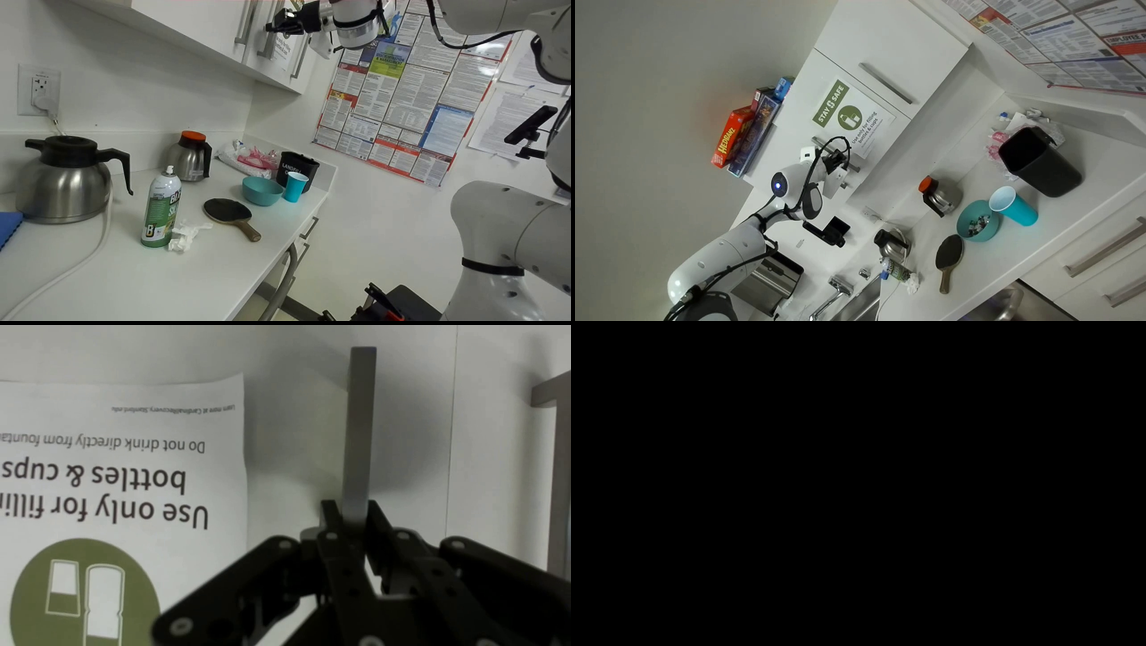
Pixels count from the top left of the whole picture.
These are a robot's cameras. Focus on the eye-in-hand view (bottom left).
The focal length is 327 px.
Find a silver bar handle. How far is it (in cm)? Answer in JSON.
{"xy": [358, 440], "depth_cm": 15.1}
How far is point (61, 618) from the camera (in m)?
0.208
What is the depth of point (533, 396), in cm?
19.3
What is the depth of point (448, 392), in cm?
19.9
